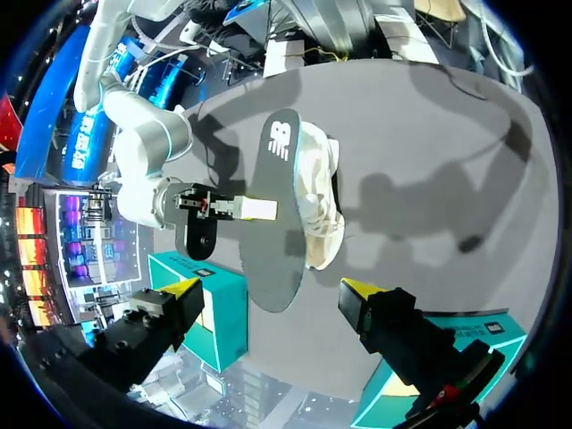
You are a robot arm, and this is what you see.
Prompt: I want to know how far the point at 237,267 is from the camera. Tell me briefly.
Response: Somewhere near 52.2 centimetres.

Prompt: At what distance from the camera does the point at 215,223 appear? Tell me briefly.
Response: Depth: 27.9 centimetres.

Prompt: What distance separates the point at 320,272 from the camera? Answer in a sentence.
Response: I'd say 40.6 centimetres.

Prompt: depth of the point at 290,322
Answer in a sentence.
Response: It's roughly 44.0 centimetres from the lens.

